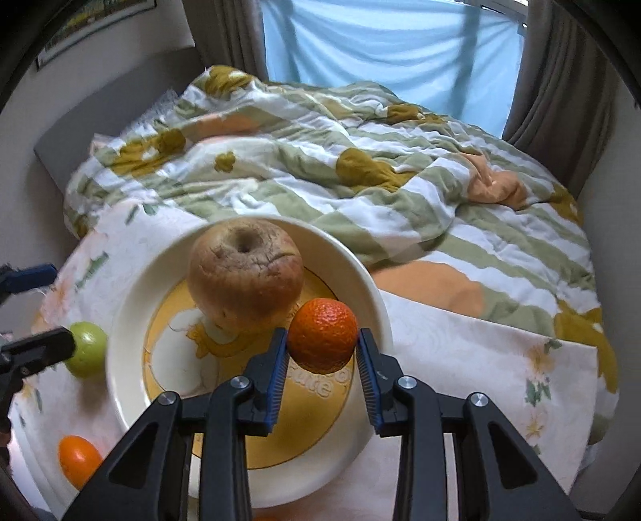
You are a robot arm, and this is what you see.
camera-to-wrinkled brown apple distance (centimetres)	11.7
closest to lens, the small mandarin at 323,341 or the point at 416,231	small mandarin at 323,341
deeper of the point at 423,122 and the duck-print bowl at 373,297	point at 423,122
